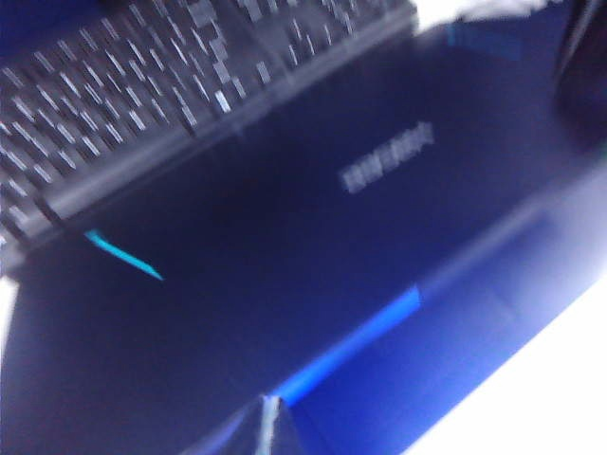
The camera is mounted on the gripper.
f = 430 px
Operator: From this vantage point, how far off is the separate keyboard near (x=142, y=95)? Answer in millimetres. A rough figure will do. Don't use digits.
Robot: three hundred thirty-five millimetres
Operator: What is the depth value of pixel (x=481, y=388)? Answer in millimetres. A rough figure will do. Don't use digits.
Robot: two hundred thirteen millimetres
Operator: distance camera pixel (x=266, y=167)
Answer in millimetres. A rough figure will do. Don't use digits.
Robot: three hundred five millimetres
